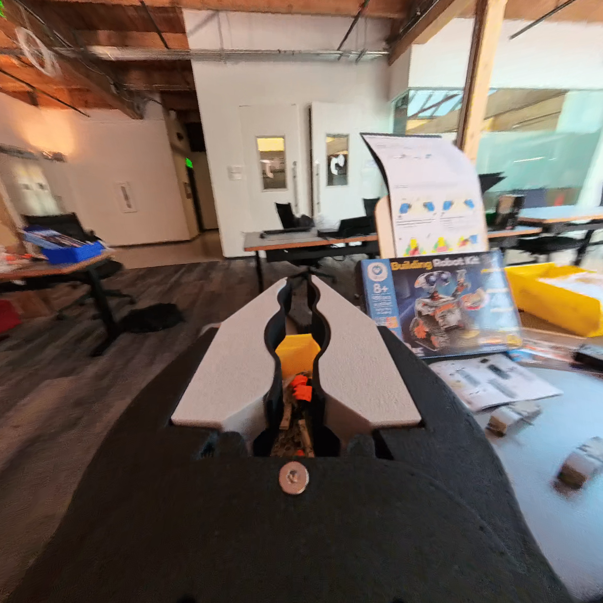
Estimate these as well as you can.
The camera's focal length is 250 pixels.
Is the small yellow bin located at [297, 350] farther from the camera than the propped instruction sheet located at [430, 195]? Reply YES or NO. NO.
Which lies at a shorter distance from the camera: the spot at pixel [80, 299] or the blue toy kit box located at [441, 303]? The blue toy kit box located at [441, 303].
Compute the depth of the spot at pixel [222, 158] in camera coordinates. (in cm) 406.1 cm.
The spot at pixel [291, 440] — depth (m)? 0.383 m.
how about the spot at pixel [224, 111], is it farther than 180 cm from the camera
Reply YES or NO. YES.
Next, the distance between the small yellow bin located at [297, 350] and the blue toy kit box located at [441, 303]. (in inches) 12.8 in.
